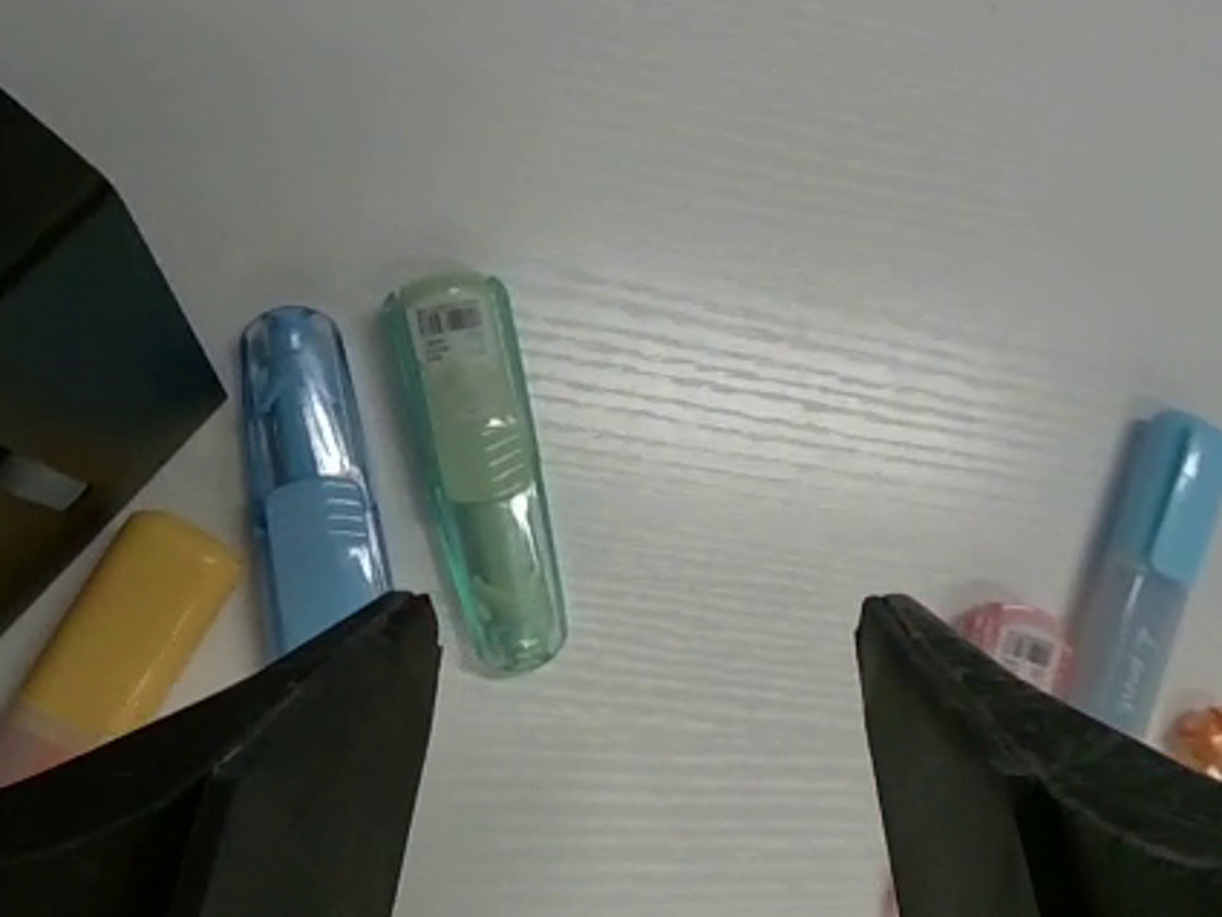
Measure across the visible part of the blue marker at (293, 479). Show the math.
Actual size ≈ 2.3 cm
Opposite edges: (249, 485), (366, 471)
Apparent size = √((366 − 249)² + (485 − 471)²) = 118 px
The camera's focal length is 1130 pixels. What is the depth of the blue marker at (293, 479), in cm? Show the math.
Depth = focal length × actual size / apparent size = 1130 × 2.3 / 118 = 22.0 cm
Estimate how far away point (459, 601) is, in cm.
23.8
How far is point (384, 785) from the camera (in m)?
0.12
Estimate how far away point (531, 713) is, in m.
0.24
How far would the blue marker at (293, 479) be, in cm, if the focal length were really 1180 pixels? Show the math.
Depth = focal length × actual size / apparent size = 1180 × 2.3 / 118 = 23.0 cm
